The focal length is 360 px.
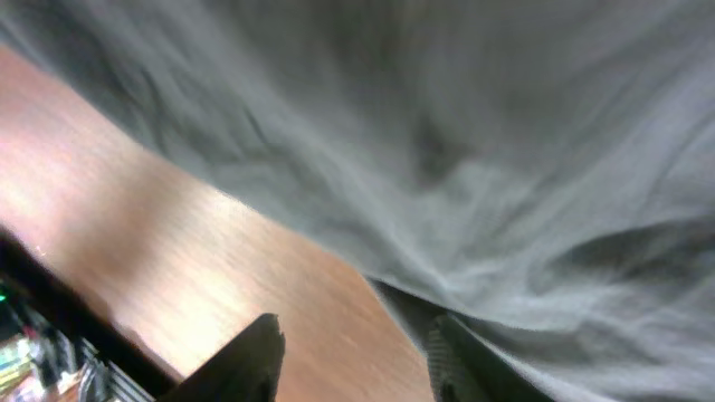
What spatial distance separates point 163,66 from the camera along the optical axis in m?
0.189

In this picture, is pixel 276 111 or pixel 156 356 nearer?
pixel 276 111

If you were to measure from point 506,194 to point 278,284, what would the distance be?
14.9 centimetres

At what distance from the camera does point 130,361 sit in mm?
365

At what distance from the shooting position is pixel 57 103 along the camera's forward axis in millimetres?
274

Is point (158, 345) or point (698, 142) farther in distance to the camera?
point (158, 345)

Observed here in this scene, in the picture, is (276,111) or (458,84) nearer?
(458,84)

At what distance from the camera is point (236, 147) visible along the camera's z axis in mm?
184

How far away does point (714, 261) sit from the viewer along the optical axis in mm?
112

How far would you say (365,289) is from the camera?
0.195 meters

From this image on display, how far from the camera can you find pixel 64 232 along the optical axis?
342 millimetres

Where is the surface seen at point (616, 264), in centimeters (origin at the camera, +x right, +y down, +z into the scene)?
(9.2, 2.3, 12.6)

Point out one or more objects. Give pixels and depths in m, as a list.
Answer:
- grey cloth (448,145): 0.138 m

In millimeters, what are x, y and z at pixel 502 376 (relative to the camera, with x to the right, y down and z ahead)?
(25, 30, 61)

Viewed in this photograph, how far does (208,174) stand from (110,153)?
11.9cm

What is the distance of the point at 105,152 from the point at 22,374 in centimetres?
32.1

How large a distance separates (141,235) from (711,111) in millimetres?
326

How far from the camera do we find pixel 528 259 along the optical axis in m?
0.138
